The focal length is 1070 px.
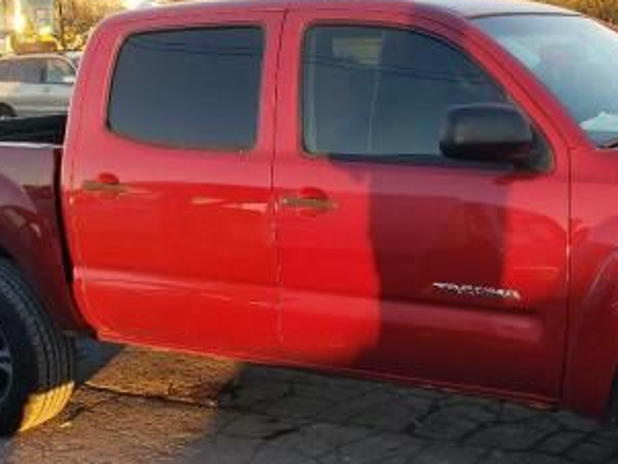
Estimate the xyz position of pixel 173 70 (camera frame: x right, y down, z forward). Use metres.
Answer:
(-0.54, -0.64, 4.46)

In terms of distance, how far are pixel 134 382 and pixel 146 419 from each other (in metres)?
0.62

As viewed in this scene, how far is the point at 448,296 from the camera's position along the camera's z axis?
3.64m

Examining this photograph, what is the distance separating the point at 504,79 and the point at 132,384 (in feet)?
9.71

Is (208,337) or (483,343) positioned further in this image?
(208,337)

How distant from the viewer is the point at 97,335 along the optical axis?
15.6 ft

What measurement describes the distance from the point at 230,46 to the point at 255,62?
167 mm

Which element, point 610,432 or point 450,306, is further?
point 610,432

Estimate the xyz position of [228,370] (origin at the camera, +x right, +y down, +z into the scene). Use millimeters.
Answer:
(-424, 742, 5763)

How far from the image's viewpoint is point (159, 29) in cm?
458

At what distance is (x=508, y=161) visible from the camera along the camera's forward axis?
345cm

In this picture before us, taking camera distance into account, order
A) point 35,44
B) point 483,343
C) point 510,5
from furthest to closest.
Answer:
point 35,44 > point 510,5 > point 483,343

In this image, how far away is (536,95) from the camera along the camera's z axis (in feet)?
11.6

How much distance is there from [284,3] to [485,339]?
1.55 metres

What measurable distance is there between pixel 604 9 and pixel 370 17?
53817 millimetres

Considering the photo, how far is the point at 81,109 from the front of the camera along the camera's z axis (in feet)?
15.3

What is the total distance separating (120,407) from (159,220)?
55.7 inches

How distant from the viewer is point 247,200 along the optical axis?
4.08 m

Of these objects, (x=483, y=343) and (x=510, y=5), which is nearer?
(x=483, y=343)

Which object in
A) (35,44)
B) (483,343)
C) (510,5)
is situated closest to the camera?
(483,343)

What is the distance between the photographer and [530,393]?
3.58 metres

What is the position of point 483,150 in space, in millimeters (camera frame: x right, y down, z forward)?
(551, -258, 3360)

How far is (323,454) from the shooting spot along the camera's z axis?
4.53 metres
